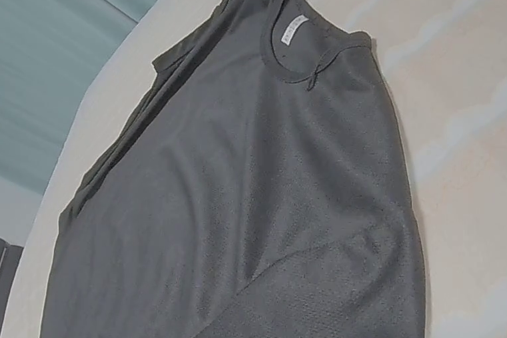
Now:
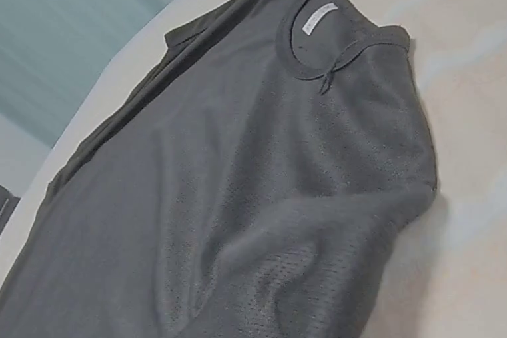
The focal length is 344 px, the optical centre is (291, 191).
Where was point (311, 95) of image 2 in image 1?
[302, 93]
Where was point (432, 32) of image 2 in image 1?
[386, 31]
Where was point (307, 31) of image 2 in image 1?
[286, 42]
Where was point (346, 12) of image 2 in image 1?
[316, 21]
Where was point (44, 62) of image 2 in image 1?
[18, 108]
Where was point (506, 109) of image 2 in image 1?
[447, 78]
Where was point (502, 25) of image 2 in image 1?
[438, 17]
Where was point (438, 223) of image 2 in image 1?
[413, 162]
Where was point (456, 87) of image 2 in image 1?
[410, 69]
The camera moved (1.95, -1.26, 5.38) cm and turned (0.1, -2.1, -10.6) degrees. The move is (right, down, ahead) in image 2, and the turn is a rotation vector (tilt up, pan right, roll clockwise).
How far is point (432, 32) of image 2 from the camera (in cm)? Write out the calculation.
Same point in image 1: (386, 31)
Lens distortion: too large to triangulate
Depth ≈ 16.6 cm
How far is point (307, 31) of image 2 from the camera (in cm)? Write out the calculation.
Same point in image 1: (286, 42)
Lens distortion: too large to triangulate
Depth ≈ 24.3 cm
